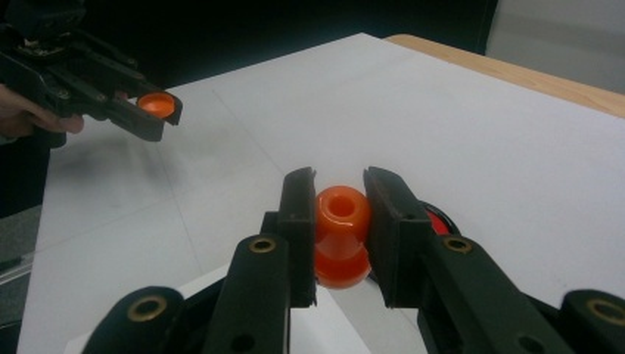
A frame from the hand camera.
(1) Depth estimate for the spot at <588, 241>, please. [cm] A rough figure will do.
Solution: It's 21 cm away.
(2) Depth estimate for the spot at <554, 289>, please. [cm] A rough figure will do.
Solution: It's 18 cm away.
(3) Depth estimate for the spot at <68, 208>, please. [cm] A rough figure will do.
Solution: It's 28 cm away.
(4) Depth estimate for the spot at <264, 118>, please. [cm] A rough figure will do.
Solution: It's 37 cm away.
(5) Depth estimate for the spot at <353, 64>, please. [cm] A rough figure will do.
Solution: It's 47 cm away.
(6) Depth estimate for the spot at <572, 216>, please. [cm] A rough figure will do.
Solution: It's 22 cm away.
